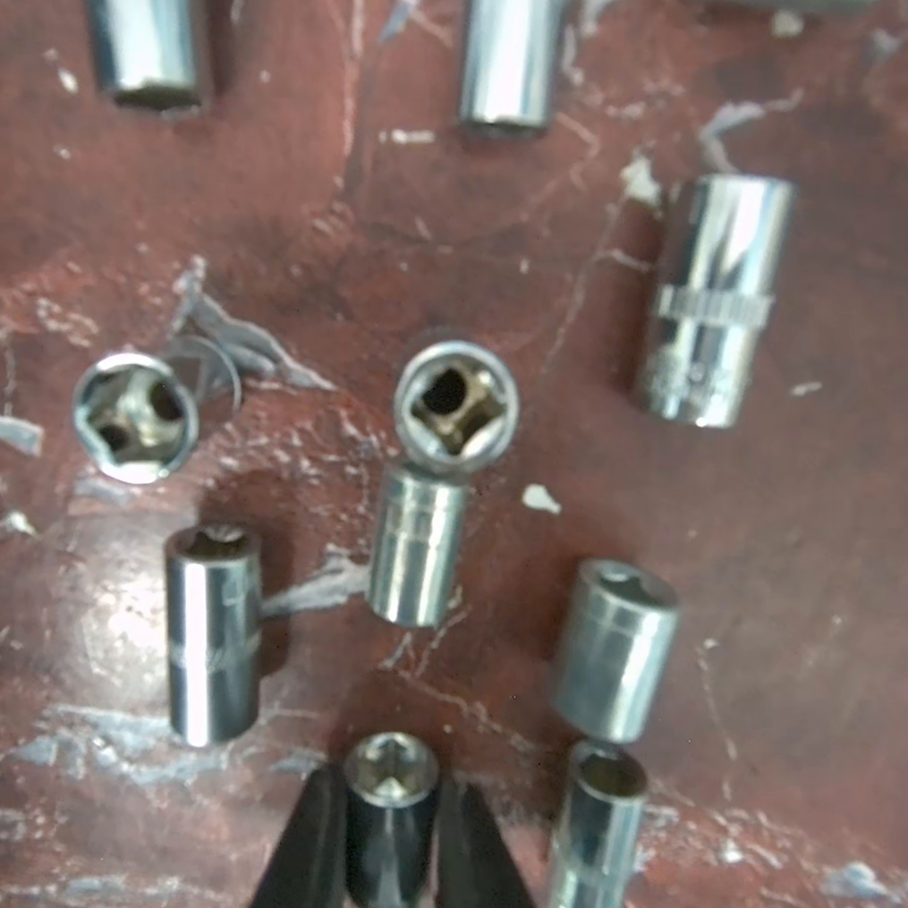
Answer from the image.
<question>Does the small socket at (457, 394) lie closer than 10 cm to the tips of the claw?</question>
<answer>yes</answer>
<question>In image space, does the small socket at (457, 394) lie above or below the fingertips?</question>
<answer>above</answer>
